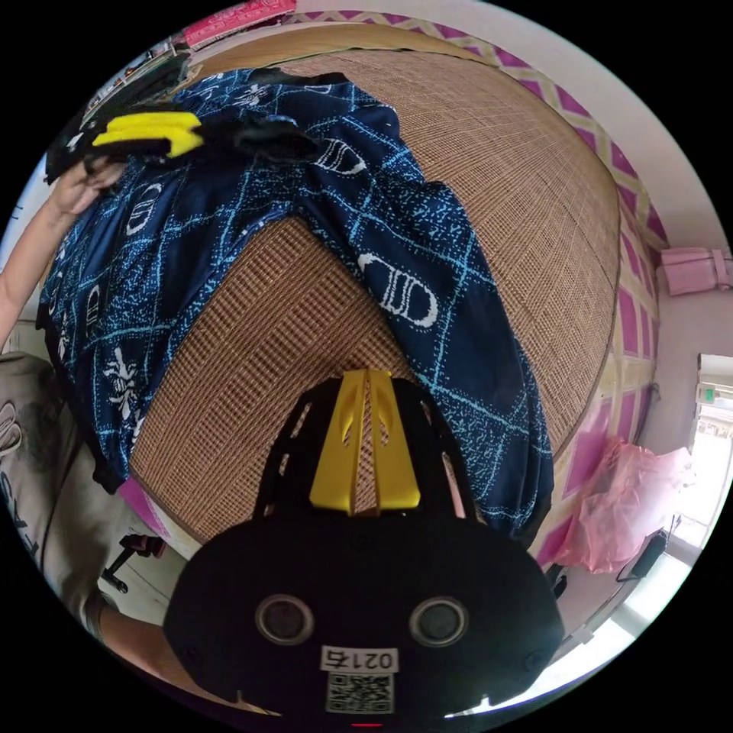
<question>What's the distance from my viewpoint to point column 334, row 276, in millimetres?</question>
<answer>about 204 mm</answer>
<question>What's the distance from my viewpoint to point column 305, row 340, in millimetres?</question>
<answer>about 203 mm</answer>
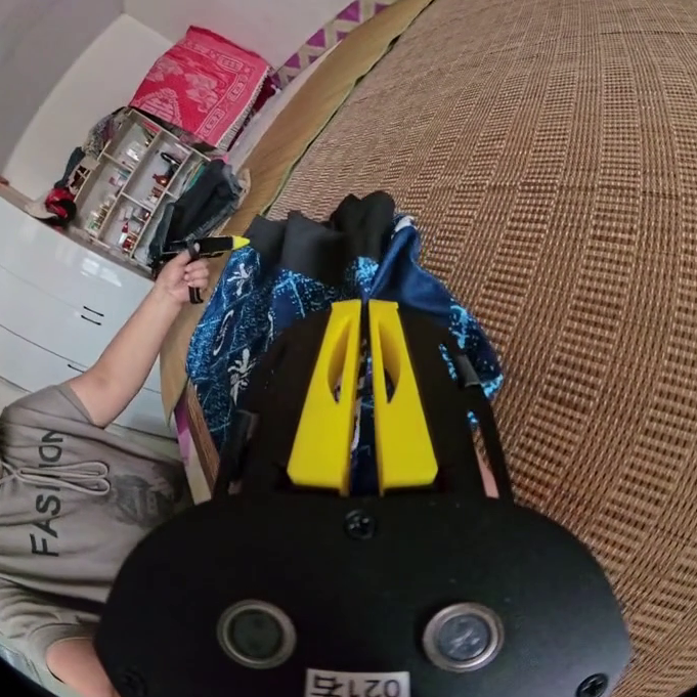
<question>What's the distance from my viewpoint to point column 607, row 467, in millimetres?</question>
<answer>about 141 mm</answer>
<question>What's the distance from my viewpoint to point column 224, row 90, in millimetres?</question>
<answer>about 2089 mm</answer>
